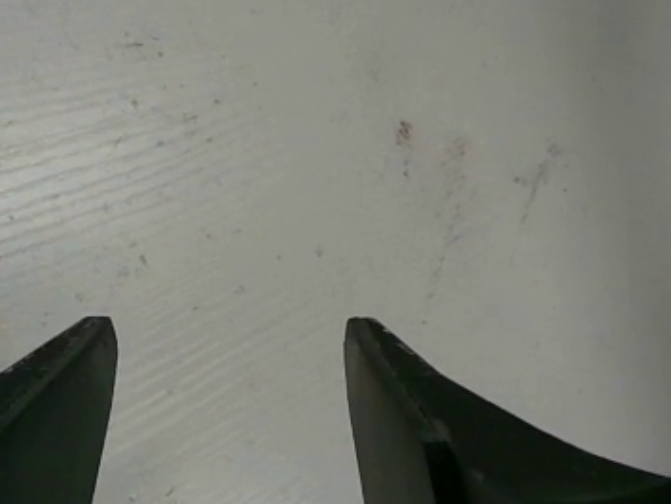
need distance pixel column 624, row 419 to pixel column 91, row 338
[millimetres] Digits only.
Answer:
299
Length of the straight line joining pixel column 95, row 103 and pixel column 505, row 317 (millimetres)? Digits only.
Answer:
192
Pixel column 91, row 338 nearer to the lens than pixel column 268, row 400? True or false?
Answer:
True.
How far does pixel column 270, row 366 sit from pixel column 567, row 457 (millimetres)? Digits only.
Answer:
170
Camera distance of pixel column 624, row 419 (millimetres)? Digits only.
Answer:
361
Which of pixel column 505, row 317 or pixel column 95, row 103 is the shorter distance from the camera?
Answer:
pixel column 95, row 103
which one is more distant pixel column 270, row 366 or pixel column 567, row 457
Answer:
pixel column 270, row 366
